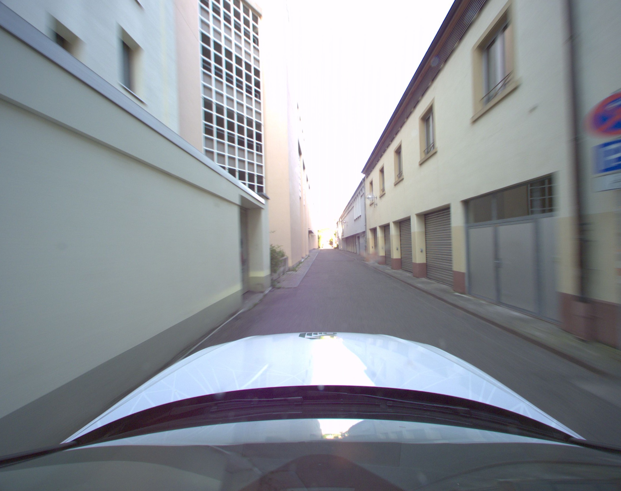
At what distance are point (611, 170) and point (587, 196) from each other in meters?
0.67

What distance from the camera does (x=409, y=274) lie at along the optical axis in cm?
1160

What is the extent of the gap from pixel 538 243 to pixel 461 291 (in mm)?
2789

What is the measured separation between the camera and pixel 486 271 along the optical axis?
628 cm

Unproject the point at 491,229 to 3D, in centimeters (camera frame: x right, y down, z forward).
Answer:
(457, -38, 599)

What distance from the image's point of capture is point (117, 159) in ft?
7.47

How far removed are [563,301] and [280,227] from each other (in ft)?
37.2

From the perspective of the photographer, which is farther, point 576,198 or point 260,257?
point 260,257

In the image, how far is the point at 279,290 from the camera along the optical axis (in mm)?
7652

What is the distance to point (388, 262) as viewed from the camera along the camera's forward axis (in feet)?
54.5

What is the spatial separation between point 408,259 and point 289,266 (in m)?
6.63

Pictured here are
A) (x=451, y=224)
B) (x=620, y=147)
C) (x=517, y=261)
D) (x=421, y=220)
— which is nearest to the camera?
(x=620, y=147)

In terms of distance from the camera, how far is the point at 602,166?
3178 millimetres

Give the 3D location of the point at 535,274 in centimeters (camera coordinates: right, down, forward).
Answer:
(456, 63, 480)

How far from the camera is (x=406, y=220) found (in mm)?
12783

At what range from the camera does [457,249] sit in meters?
7.27

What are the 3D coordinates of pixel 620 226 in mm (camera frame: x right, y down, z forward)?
(4339, -249, 3298)

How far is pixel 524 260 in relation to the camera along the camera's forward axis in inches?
201

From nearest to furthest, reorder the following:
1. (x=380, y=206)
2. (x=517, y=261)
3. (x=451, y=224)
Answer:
(x=517, y=261) < (x=451, y=224) < (x=380, y=206)

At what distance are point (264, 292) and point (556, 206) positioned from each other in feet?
22.8

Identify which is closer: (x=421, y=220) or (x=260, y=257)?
(x=260, y=257)

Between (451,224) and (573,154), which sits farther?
(451,224)

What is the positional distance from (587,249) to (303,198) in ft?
79.0
